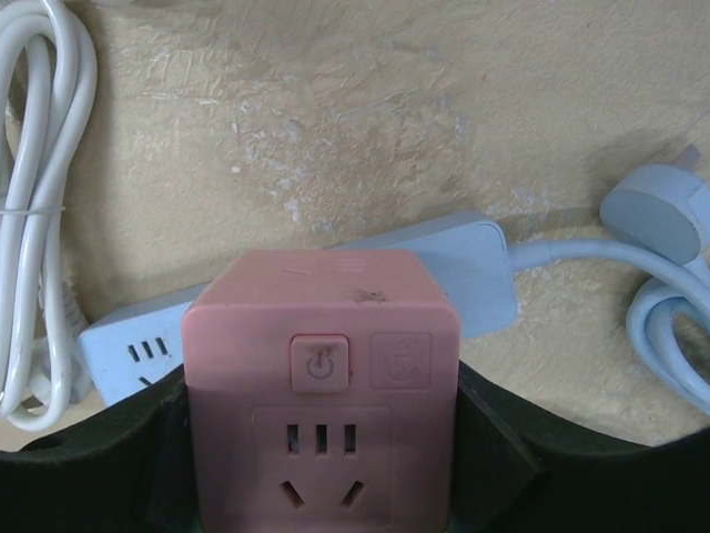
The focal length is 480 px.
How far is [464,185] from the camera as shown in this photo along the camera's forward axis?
0.640 feet

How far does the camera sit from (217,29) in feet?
0.585

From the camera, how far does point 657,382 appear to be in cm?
22.1

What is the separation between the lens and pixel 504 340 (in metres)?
0.216

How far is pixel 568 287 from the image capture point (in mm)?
208

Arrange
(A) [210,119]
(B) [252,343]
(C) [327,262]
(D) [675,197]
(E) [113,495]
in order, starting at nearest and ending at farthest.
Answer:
(E) [113,495]
(B) [252,343]
(C) [327,262]
(D) [675,197]
(A) [210,119]

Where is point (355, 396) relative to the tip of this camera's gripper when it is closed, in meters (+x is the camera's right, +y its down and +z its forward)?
(0.009, -0.002, -0.049)

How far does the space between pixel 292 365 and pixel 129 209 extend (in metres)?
0.140

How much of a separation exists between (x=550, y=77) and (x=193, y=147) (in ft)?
0.459

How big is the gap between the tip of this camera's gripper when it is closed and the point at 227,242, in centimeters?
8.2

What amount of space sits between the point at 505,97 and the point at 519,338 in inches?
3.99

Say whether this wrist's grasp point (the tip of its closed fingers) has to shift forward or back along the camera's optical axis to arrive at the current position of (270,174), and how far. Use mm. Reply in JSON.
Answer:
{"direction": "forward", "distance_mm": 47}

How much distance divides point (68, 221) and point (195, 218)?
57mm

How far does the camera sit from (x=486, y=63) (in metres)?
0.181

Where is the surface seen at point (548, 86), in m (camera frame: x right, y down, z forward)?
(0.072, -0.067, 0.184)

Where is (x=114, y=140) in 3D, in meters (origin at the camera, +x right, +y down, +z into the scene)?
(-0.098, -0.051, 0.191)

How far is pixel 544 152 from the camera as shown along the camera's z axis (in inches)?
7.51

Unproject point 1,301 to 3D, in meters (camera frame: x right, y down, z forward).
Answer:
(-0.132, 0.013, 0.172)

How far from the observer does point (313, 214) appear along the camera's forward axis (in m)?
0.199

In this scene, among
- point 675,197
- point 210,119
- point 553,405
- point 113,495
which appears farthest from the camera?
point 553,405

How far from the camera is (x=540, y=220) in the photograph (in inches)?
7.83

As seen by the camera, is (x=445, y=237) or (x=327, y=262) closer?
(x=327, y=262)

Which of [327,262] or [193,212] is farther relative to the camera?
[193,212]

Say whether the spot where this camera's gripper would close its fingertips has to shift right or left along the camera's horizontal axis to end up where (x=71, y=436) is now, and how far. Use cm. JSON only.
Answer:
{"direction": "left", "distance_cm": 3.6}

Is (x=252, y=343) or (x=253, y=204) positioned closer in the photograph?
(x=252, y=343)

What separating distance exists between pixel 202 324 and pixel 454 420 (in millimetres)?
60

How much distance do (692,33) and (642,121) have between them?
32mm
